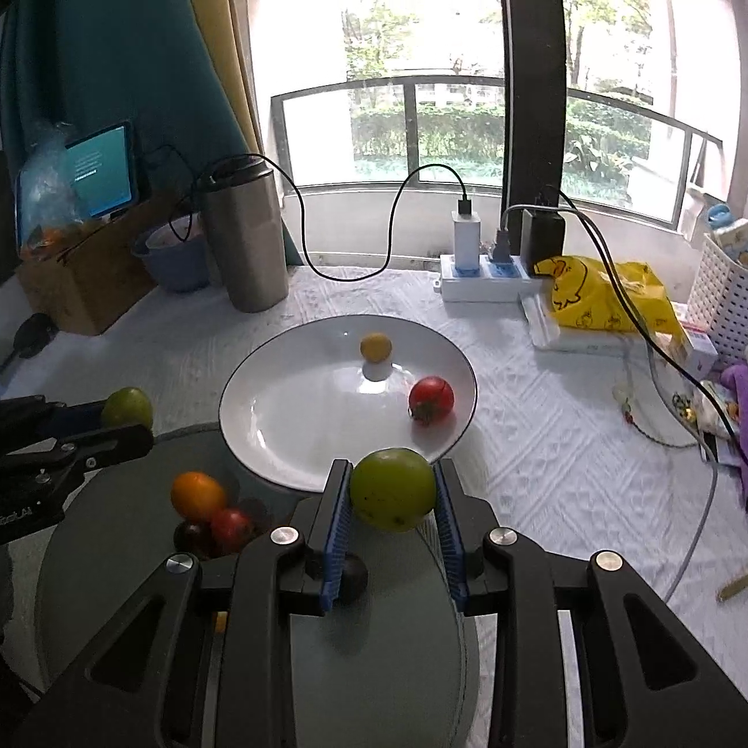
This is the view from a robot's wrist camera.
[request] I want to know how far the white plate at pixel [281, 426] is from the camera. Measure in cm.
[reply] about 24.4 cm
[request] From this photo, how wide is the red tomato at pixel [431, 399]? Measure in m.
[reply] about 0.030 m
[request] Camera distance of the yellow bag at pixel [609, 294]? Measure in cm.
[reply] about 25.4 cm
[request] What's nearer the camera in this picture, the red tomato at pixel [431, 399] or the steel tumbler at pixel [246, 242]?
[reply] the red tomato
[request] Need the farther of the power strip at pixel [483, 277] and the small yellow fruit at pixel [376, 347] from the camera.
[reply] the power strip
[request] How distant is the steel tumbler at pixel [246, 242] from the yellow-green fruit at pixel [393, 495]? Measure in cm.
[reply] about 31.6 cm
